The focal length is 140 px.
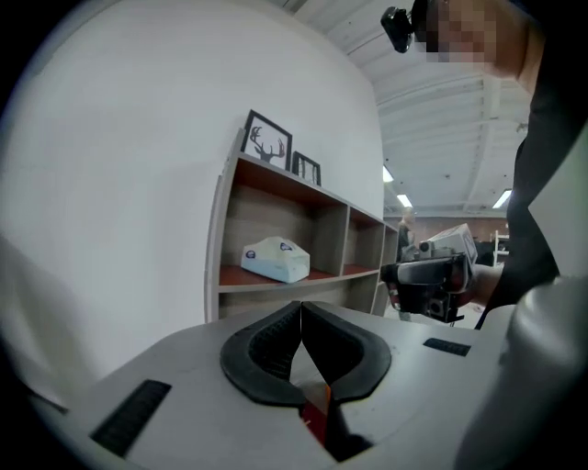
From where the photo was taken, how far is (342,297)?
61.9 cm

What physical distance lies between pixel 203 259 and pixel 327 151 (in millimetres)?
556

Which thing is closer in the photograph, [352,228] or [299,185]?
[299,185]

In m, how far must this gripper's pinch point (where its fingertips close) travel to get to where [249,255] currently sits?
0.22

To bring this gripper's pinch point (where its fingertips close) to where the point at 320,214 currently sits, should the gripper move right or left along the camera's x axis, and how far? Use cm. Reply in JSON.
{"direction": "right", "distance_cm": 6.9}

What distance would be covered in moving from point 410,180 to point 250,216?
3.84 metres

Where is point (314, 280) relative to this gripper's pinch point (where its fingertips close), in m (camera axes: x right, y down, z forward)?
(0.032, 0.052, 0.200)

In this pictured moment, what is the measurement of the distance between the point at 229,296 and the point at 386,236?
84.7 centimetres

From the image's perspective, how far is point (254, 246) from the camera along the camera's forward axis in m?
0.30

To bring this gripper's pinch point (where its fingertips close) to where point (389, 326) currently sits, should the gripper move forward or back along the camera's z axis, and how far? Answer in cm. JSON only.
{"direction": "back", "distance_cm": 5.1}

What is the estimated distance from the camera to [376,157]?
2.607ft

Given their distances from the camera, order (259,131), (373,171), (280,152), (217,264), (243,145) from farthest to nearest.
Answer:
(373,171)
(280,152)
(259,131)
(243,145)
(217,264)

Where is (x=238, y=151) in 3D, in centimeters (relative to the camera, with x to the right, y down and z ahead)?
(-9.3, -13.2, 19.2)

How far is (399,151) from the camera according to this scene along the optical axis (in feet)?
6.22

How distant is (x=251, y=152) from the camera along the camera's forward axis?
0.29 meters

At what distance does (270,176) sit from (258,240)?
172mm

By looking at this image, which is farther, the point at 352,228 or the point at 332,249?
the point at 352,228

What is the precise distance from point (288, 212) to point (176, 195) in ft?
0.94

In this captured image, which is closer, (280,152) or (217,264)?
(217,264)

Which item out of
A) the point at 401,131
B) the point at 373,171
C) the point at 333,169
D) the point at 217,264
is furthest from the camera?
the point at 401,131

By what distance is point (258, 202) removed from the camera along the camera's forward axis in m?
0.35

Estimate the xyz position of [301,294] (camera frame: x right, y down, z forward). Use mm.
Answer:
(16, 206, 460)

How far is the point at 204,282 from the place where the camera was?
0.905ft

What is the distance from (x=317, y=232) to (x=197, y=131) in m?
0.44

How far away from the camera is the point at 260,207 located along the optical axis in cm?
35.7

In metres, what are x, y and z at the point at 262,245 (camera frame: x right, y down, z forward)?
(-0.075, 0.023, 0.293)

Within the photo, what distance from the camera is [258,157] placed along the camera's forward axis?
1.009ft
